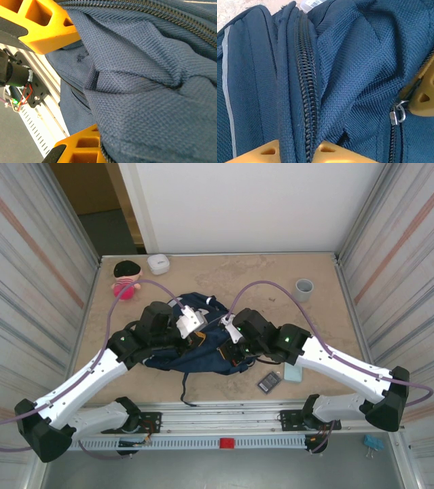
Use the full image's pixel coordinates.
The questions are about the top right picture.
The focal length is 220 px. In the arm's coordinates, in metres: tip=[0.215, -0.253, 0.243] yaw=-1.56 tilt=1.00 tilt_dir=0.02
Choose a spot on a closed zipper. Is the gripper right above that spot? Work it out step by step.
Closed zipper: pixel (308, 88)
Going straight down, the gripper lands at: (299, 152)
Gap right in the picture ≈ 0.004 m
Gap up in the picture ≈ 0.019 m
Picture right, in the arm's axes = (cos(yaw), sin(yaw)) = (cos(-1.56), sin(-1.56)) = (0.011, -1.000)
Picture up, in the arm's axes = (-sin(yaw), cos(yaw)) = (1.000, 0.011)
Move = gap right · picture right + gap up · picture up = 0.004 · (0.011, -1.000) + 0.019 · (1.000, 0.011) = (0.019, -0.004) m
Goal = tip + move = (0.215, -0.253) + (0.019, -0.004) = (0.234, -0.257) m
Distance to move = √(0.019² + (-0.004)²) = 0.019 m
Lined up (within 0.02 m)? 0.019 < 0.02, so yes
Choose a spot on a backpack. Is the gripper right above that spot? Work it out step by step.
Backpack: pixel (358, 65)
Going straight down, the gripper lands at: (299, 152)
Gap right in the picture ≈ 0.027 m
Gap up in the picture ≈ 0.036 m
Picture right, in the arm's axes = (cos(yaw), sin(yaw)) = (cos(-1.56), sin(-1.56)) = (0.011, -1.000)
Picture up, in the arm's axes = (-sin(yaw), cos(yaw)) = (1.000, 0.011)
Move = gap right · picture right + gap up · picture up = 0.027 · (0.011, -1.000) + 0.036 · (1.000, 0.011) = (0.036, -0.027) m
Goal = tip + move = (0.215, -0.253) + (0.036, -0.027) = (0.251, -0.280) m
Distance to move = √(0.036² + (-0.027)²) = 0.045 m
Lined up (within 0.02 m)? 0.045 ≥ 0.02, so no
